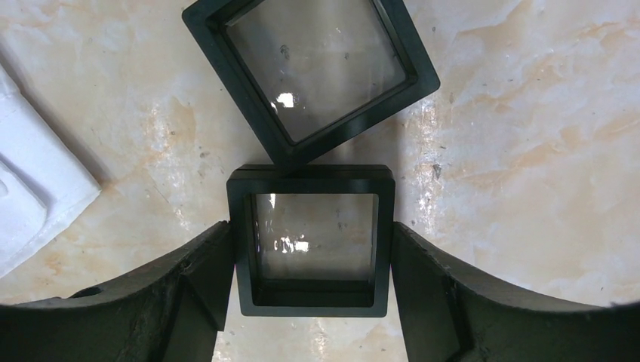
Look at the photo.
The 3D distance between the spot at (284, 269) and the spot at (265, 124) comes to 3 inches.
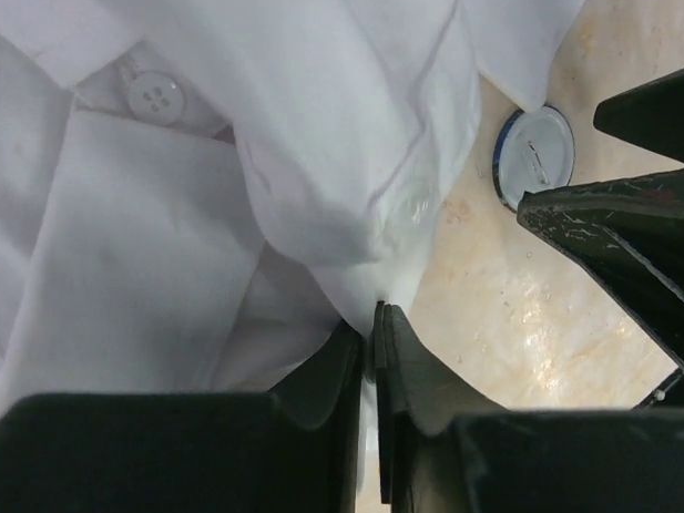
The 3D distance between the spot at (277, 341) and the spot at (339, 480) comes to 4 inches.
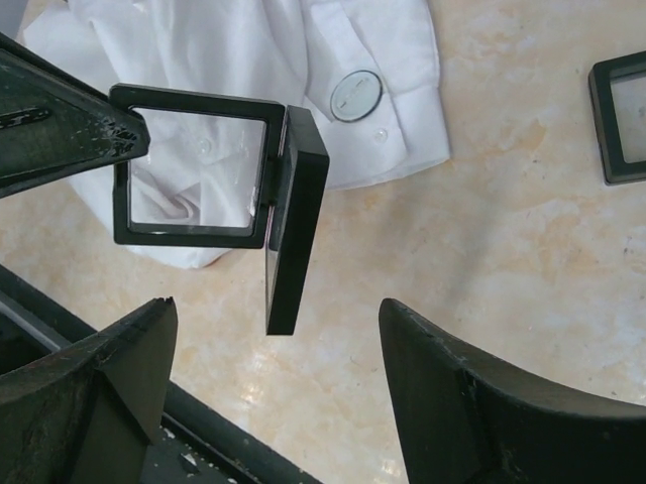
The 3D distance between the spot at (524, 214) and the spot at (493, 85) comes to 4 inches.
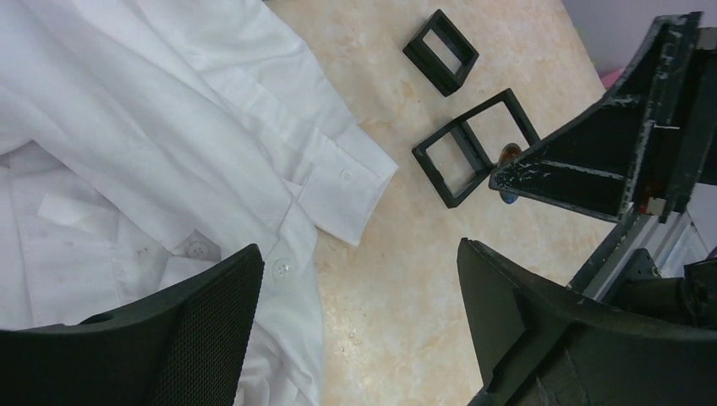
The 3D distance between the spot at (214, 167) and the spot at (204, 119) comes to 1 inch.
